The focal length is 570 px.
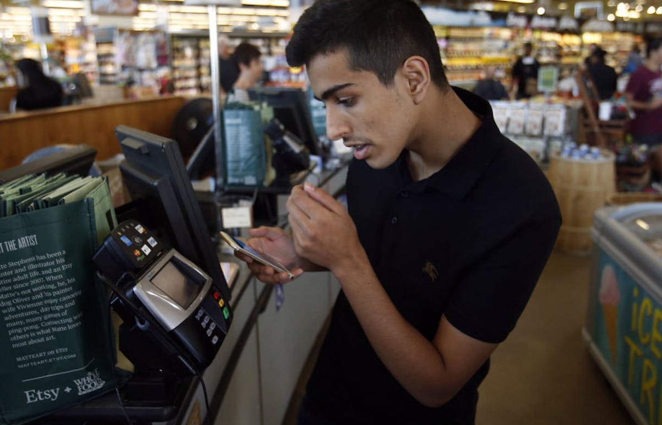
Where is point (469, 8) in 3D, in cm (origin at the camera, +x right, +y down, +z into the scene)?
(351, -517, 1459)

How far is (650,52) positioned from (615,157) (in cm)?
134

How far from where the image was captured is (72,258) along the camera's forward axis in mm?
963

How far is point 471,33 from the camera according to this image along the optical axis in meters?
12.8

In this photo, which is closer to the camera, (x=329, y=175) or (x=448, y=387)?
(x=448, y=387)

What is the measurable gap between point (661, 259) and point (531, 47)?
386 inches

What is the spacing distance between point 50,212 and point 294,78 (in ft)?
35.2

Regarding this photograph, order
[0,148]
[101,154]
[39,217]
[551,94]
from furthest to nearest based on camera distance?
[551,94]
[101,154]
[0,148]
[39,217]

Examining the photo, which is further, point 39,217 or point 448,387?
point 448,387

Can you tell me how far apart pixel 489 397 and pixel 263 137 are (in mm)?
1903

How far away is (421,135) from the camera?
1.24 metres

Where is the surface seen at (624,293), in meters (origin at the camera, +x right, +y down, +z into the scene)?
(1.52, 0.42, 3.04)

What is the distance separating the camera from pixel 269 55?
516 inches

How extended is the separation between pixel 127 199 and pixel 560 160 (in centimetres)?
406

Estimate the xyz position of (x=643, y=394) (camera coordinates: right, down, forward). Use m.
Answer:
(1.47, 0.86, 2.78)

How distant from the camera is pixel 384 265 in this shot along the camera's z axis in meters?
1.37

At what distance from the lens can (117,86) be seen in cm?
943

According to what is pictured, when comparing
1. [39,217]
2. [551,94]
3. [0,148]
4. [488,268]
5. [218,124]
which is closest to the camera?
[39,217]

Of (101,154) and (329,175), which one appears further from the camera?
(101,154)

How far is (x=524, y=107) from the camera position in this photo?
5.91 metres

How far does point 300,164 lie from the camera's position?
9.63ft

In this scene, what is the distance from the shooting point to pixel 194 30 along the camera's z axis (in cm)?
1315

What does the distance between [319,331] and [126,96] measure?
675cm
